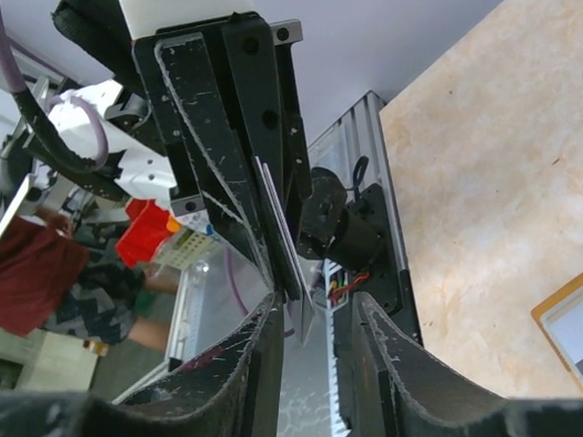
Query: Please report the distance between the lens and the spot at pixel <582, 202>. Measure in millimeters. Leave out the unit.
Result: 388
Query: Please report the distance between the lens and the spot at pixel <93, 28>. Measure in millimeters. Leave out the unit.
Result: 281
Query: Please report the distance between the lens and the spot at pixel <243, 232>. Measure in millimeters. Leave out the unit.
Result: 246
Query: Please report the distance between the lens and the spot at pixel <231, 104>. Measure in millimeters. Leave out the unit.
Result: 224
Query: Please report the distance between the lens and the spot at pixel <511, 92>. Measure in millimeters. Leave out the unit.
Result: 516
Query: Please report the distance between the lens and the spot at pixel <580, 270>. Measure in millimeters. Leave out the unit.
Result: 363
